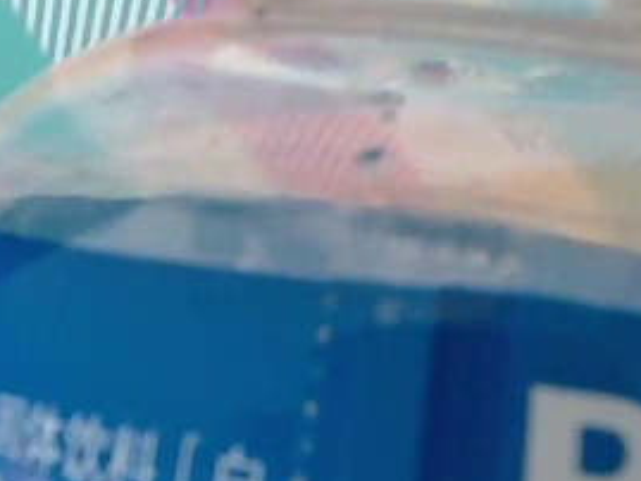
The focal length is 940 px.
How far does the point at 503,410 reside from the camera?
2.02 inches

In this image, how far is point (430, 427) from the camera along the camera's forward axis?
5.0 cm

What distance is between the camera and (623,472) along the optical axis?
0.168 ft

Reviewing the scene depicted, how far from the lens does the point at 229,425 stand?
51mm

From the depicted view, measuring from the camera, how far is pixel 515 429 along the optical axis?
0.051 metres

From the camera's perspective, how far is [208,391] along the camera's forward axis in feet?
0.172

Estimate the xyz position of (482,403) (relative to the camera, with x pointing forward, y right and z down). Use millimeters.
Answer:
(51, 9, 9)

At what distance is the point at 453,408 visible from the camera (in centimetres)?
5.1

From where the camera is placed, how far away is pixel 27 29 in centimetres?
52.4

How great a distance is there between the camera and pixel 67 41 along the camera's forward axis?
52.6cm

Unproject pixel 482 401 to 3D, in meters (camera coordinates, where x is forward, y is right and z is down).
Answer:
(0.051, 0.009, 0.009)
